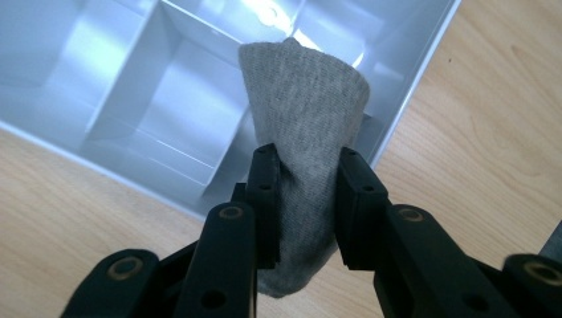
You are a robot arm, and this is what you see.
Operator: Depth estimate for point (367, 23), please.
Robot: approximately 19.1 cm
Operator: If you stretched a string from the rolled grey cloth at (305, 125) straight to point (342, 231), how long would it be?
Robot: approximately 3.4 cm
Operator: What is the distance between the camera and point (544, 166)?
Robot: approximately 22.9 cm
Operator: How far is the rolled grey cloth at (305, 125) from me, looking through this camera?
Robot: approximately 8.9 cm
Operator: I wonder if point (58, 192) is further away from the camera than point (385, 224). Yes or no?
Robot: yes
Operator: Which is farther away in this picture, point (342, 231) or point (210, 239)?
Robot: point (342, 231)
Operator: What's the camera depth reading for point (219, 229)?
Robot: approximately 6.6 cm
Operator: What is the direct line distance between point (544, 166) and point (210, 239)?
Robot: approximately 28.1 cm
